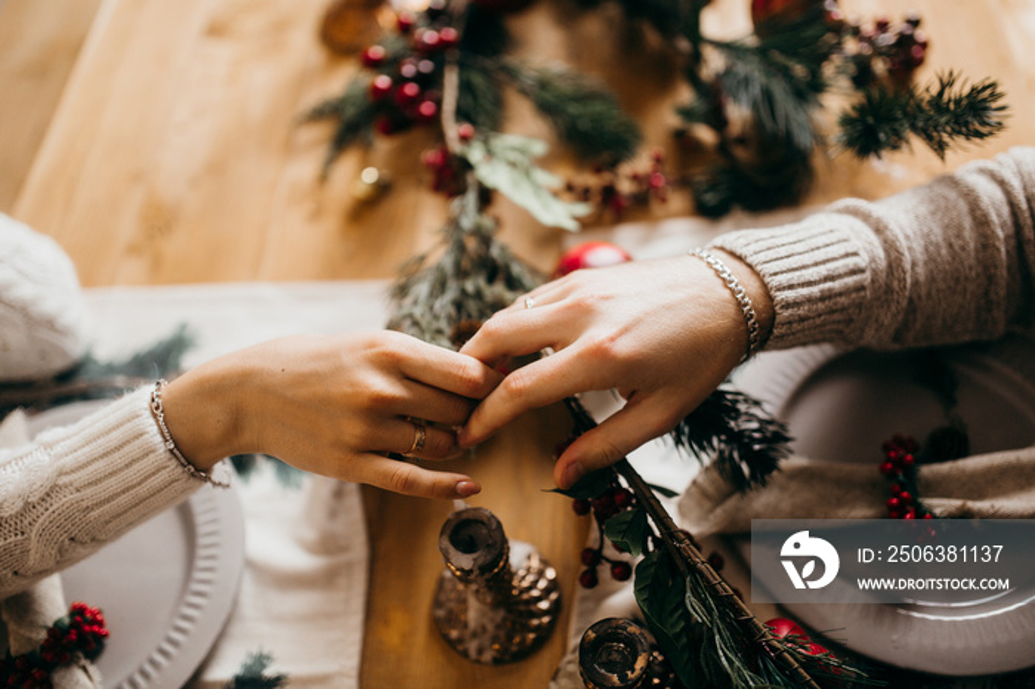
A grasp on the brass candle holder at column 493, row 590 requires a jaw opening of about 7.9 centimetres.
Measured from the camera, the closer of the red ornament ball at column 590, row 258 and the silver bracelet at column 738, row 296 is the silver bracelet.
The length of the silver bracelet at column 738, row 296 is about 6.5 centimetres.
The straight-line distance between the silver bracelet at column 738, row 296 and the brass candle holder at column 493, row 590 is 22.5 centimetres.
